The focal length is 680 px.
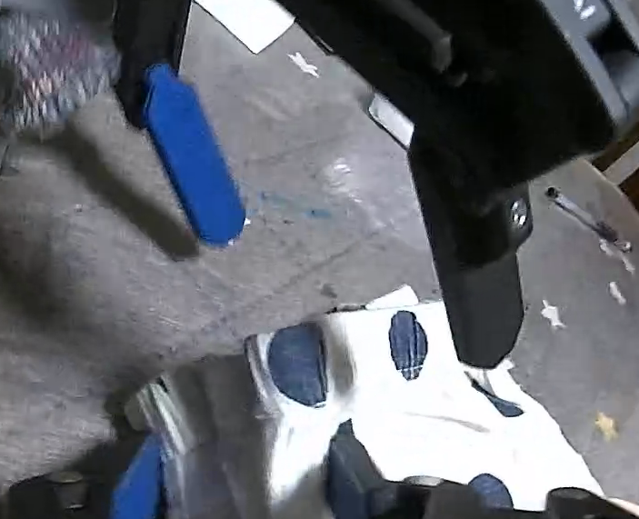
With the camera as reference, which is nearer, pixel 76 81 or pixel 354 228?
pixel 76 81

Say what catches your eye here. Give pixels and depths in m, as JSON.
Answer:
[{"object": "garment", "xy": [434, 411], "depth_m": 0.181}]

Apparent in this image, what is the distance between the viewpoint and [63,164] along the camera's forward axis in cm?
21.1

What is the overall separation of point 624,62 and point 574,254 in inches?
17.51

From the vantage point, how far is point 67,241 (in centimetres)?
19.4

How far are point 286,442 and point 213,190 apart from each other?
3.38 inches

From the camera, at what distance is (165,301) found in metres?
0.205

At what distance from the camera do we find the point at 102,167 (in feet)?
0.731

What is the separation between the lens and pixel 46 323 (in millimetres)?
172

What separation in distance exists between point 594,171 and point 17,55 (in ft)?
2.364

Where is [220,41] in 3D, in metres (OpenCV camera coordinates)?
(-0.049, -0.112, 0.333)

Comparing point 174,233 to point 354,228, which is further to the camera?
point 354,228

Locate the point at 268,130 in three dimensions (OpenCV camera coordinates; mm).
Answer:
(-23, -59, 307)

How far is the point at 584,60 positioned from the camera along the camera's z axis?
72 millimetres

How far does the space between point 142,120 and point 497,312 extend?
11.1 centimetres

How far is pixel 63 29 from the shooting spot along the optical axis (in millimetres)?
98

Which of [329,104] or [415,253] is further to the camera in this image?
[329,104]

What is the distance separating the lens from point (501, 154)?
9.2cm
